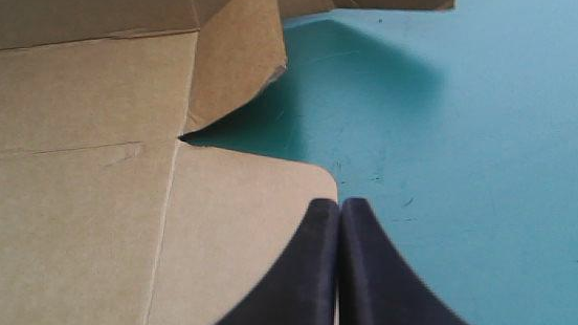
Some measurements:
**From the fingertips, how far forward (along the gripper axis) is the brown cut-board box at (135, 39)?
[A] 46.0 centimetres [B] 77.9 centimetres [C] 27.1 centimetres**
C

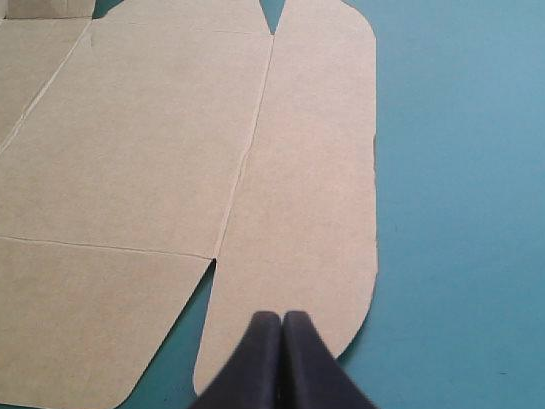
**From the fingertips, how far forward (along the gripper axis) is the brown cut-board box at (174, 137)?
[A] 27.0 centimetres [B] 73.3 centimetres [C] 44.5 centimetres**
A

